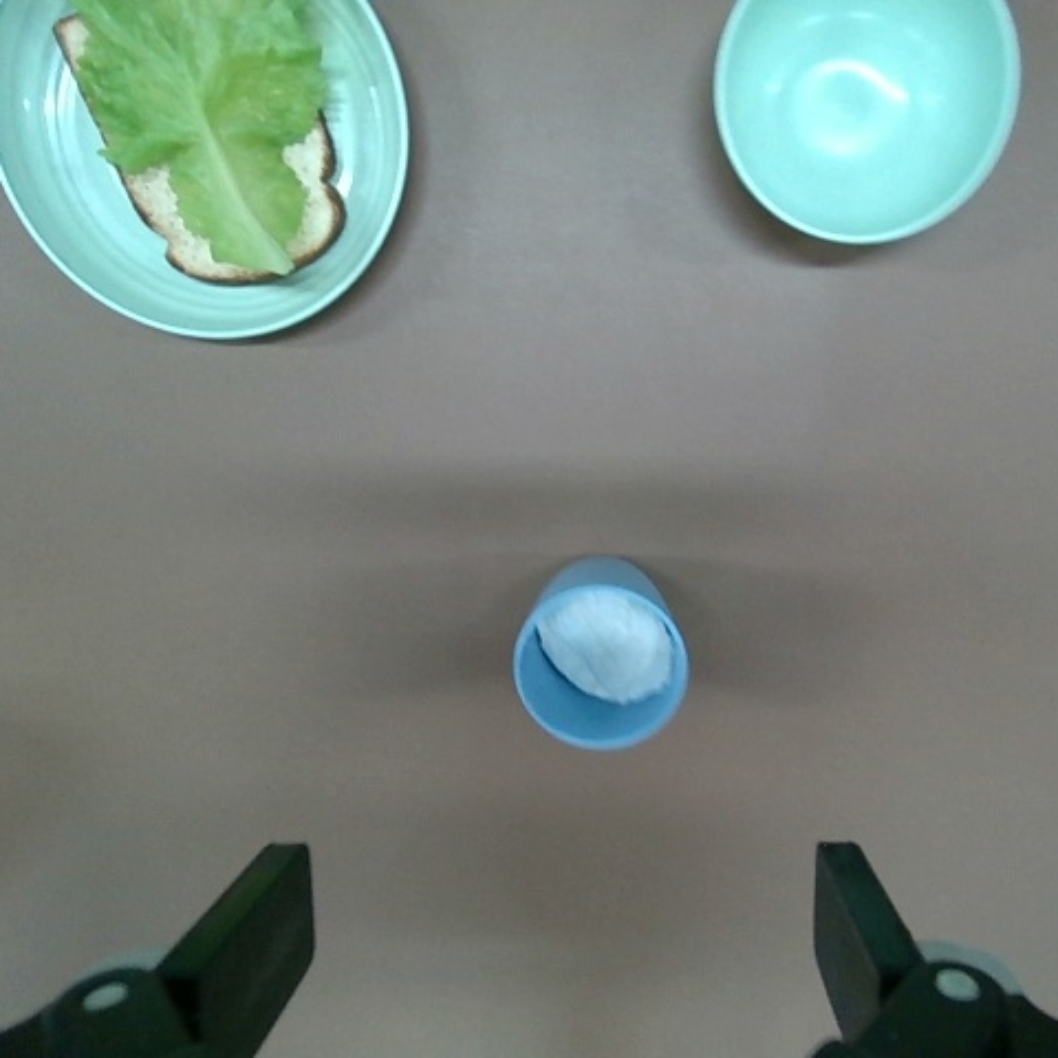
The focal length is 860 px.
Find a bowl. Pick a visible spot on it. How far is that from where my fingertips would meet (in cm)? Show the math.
Where the fingertips would meet: pixel (566, 861), depth ≈ 16.4 cm
Bowl: pixel (865, 111), depth ≈ 41.5 cm
Forward = object depth − fingertip depth = 41.5 − 16.4 = 25.1 cm
Right of the fingertips ≈ 13.0 cm
Down from the fingertips ≈ -27.1 cm
Total distance = √(forward² + right² + down²) = √(25.1² + 13.0² + (-27.1)²) = 39.2 cm
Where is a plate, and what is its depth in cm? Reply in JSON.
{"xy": [67, 192], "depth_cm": 41.9}
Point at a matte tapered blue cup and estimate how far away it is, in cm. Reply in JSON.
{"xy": [580, 717], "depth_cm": 41.7}
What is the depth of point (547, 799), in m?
0.516
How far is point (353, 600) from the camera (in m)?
0.484
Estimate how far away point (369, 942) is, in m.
0.537
